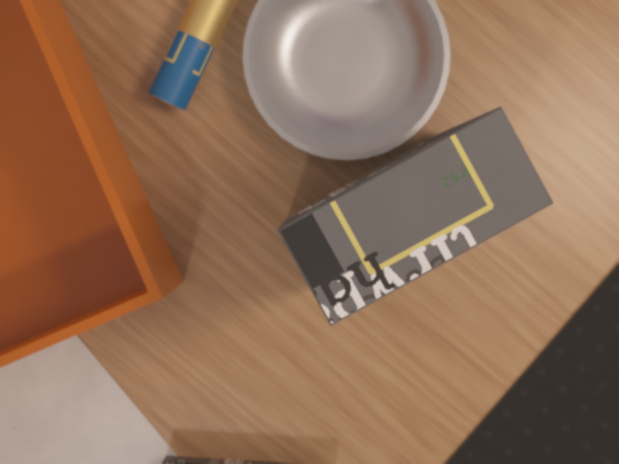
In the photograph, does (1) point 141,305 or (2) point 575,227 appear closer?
(1) point 141,305

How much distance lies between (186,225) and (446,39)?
164 millimetres

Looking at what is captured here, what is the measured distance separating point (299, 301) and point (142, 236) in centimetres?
10.1

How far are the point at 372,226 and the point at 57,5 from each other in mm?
236

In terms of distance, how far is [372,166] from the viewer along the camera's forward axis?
0.51 meters

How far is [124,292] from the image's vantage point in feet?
1.68

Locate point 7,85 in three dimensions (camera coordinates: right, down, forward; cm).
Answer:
(-15.7, -7.6, 50.7)

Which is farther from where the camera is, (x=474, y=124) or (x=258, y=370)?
(x=258, y=370)

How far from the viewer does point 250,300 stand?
516 millimetres

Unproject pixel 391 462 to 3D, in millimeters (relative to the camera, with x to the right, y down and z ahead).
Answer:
(43, 122, 520)

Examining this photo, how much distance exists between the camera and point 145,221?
480mm

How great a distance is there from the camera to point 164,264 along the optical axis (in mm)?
480

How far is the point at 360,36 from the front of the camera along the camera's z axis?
506mm

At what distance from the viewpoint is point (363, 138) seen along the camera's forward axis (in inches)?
19.72

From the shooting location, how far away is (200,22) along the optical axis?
0.49m

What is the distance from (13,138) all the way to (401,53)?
206mm

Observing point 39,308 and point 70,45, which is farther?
point 39,308
